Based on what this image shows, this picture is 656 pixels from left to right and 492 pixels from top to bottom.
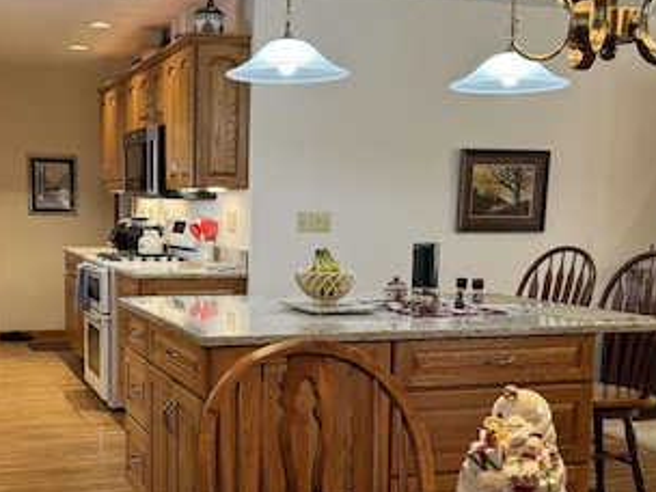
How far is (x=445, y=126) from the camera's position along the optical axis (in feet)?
17.6

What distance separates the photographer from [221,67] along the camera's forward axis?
5.00 m

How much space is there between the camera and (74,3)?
5.40 m

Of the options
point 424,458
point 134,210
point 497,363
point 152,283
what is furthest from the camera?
point 134,210

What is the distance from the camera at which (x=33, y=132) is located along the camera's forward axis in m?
8.08

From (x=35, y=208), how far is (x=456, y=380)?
5876 mm

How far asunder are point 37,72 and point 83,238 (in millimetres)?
1500

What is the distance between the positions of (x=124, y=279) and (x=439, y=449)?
254 centimetres

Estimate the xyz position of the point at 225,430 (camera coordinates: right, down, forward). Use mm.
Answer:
(-180, 325, 1603)

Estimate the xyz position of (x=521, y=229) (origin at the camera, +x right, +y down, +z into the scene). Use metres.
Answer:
(1.12, -0.08, 5.59)

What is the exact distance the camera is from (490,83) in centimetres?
396

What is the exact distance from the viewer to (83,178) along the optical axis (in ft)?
27.2

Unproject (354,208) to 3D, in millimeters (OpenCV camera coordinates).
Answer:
(141, -202, 5178)

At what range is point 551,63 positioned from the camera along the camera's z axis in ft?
18.1

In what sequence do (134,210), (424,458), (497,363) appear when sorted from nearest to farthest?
(424,458)
(497,363)
(134,210)

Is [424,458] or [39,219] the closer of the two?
[424,458]

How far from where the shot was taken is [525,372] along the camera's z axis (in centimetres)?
326

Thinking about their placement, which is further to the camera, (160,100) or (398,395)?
(160,100)

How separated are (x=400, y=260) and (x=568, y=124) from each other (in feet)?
4.35

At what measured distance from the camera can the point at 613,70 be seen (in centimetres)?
583

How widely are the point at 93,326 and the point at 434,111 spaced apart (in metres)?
2.40

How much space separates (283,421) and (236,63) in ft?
11.9

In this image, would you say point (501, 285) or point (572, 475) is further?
point (501, 285)
